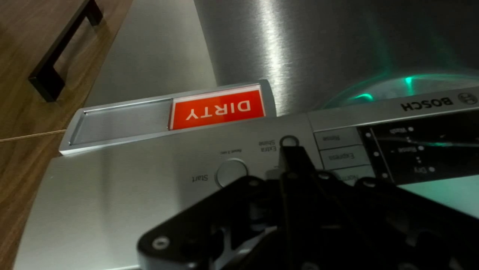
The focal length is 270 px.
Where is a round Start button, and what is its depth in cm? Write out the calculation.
Pixel: (232, 172)
Opposite edges: (214, 179), (244, 163)
Span in pixels = sqrt((244 - 214)^2 + (179 - 163)^2) = 34 px
True span: about 2.3 cm
Depth = focal length * true span / span in pixels = 270 * 2.3 / 34 = 18.3 cm
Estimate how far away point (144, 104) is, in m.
0.25
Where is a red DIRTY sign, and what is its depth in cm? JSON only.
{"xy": [217, 108], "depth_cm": 23.2}
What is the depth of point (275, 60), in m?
0.28
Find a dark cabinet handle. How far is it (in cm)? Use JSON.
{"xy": [56, 50], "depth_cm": 33.0}
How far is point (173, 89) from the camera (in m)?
0.27
